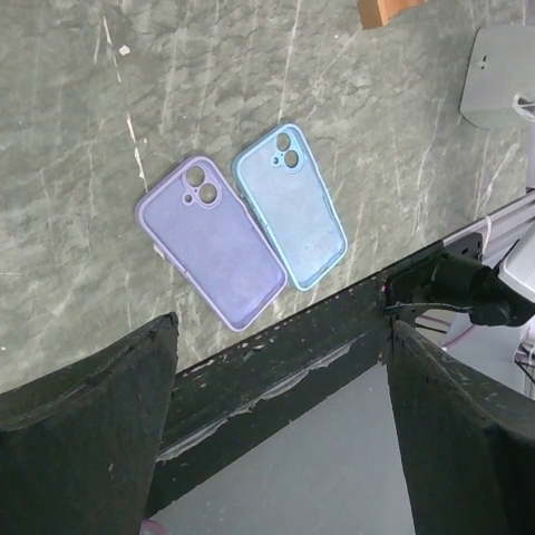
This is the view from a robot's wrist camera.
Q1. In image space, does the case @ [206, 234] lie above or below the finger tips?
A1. Above.

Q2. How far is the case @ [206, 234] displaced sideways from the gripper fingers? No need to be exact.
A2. 7 cm to the left.

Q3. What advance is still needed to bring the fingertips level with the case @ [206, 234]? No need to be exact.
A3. 19 cm.

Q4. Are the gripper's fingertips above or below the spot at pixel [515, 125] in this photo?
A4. Below.

